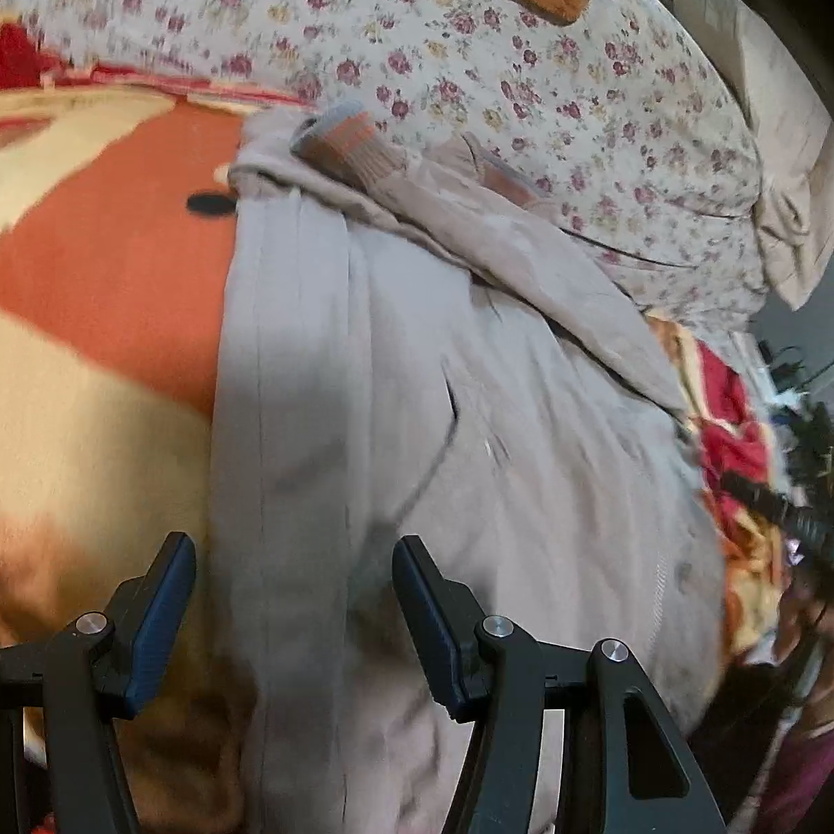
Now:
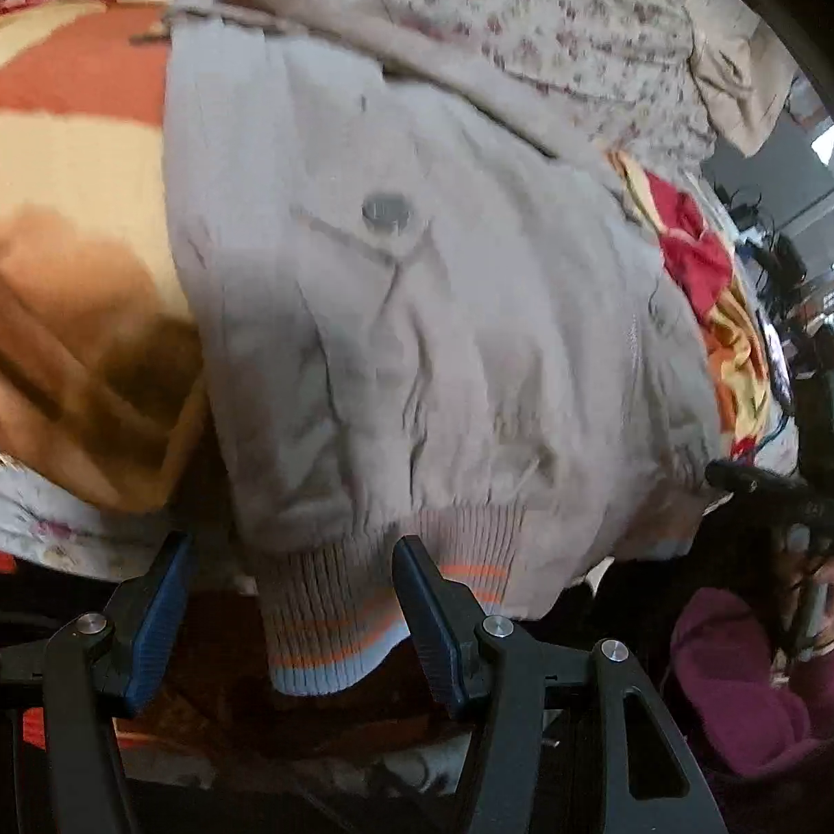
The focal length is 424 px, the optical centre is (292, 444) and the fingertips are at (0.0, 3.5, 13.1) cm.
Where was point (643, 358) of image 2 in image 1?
[661, 625]
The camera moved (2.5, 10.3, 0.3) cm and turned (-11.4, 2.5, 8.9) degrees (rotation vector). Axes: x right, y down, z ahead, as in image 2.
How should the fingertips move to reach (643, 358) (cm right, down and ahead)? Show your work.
Match in image 1: (661, 625)
Lens distortion: too large to triangulate
Depth: about 16.4 cm
Right of the camera: about 18.7 cm
Down from the camera: about -4.6 cm
Offset = (right, down, depth) - fingertips = (18.7, -4.6, 16.4) - (0.0, 3.5, 13.1) = (18.7, -8.1, 3.3) cm
Between the fingers? no
